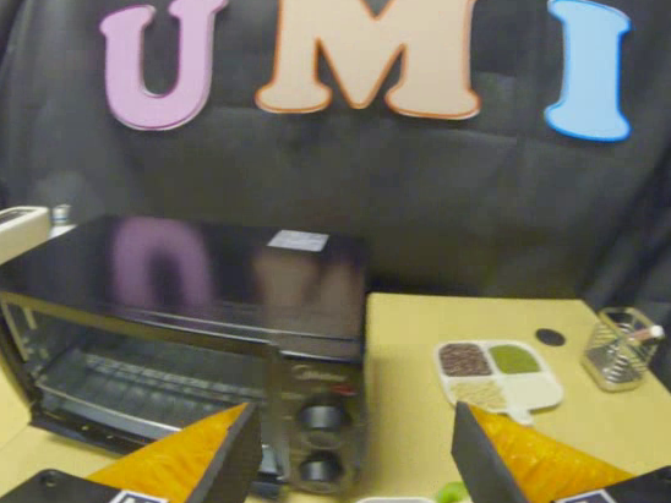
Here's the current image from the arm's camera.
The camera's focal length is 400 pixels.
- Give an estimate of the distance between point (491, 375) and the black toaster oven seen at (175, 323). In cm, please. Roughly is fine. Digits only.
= 37
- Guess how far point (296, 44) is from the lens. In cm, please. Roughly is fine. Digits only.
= 58
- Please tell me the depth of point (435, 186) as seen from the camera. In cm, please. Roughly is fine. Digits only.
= 65
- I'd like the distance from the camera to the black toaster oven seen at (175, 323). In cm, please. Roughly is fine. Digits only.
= 23
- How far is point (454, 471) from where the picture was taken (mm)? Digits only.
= 306
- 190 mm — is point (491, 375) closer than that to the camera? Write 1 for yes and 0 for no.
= 0
